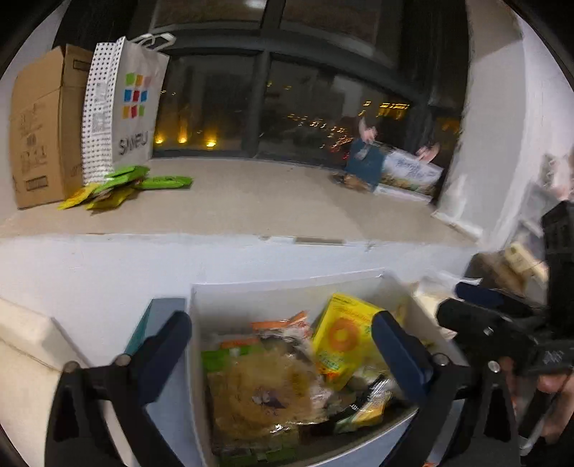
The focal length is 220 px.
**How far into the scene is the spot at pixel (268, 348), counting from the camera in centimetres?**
23.4 cm

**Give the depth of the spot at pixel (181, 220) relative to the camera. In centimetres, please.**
32.5 cm

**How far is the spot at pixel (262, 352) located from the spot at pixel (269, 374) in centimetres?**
3.2 cm

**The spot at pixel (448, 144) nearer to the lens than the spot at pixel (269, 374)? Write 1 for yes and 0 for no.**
0

